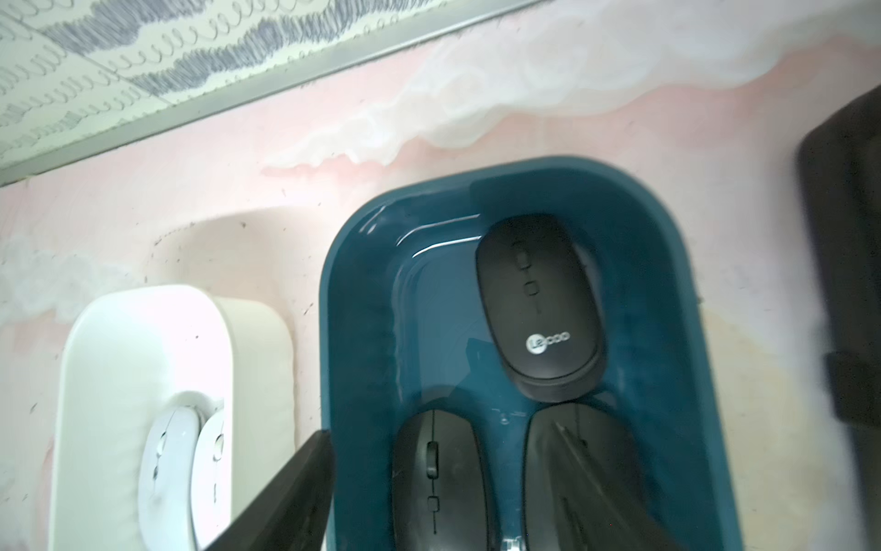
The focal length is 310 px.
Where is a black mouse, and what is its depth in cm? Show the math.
Pixel: (537, 295)
Edge pixels: (488, 324), (592, 293)
Size in pixels = √((592 − 488)² + (324 − 293)²) = 109 px
Actual size ≈ 5.5 cm
Depth = focal length × actual size ÷ size in pixels = 310 × 5.5 ÷ 109 = 15.6 cm
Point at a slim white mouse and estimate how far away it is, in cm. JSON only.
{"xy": [166, 460], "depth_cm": 23.6}
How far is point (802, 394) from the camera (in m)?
0.150
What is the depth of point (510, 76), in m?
0.208
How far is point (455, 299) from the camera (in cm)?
20.2
